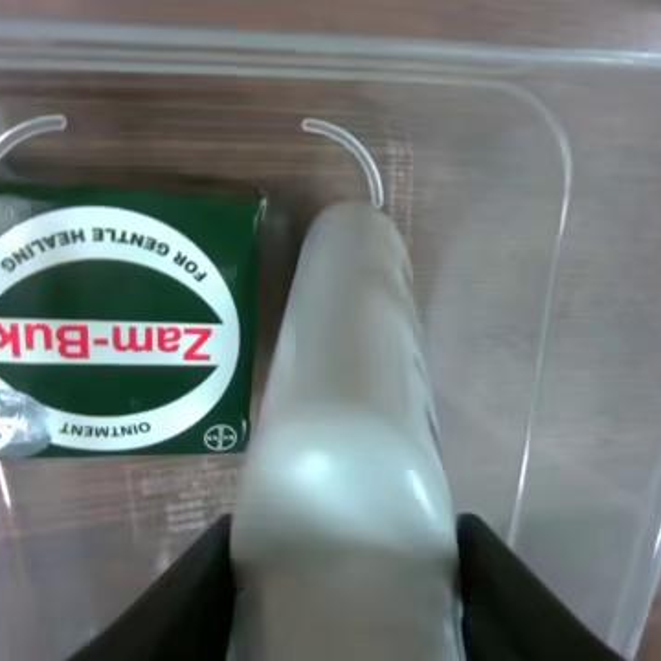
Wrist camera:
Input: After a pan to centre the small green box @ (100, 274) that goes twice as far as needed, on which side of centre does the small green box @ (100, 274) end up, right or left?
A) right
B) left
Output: A
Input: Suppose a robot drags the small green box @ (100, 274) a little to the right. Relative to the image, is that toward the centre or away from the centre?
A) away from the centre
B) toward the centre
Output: B
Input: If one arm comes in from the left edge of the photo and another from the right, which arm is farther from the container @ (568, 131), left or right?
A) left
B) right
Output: A
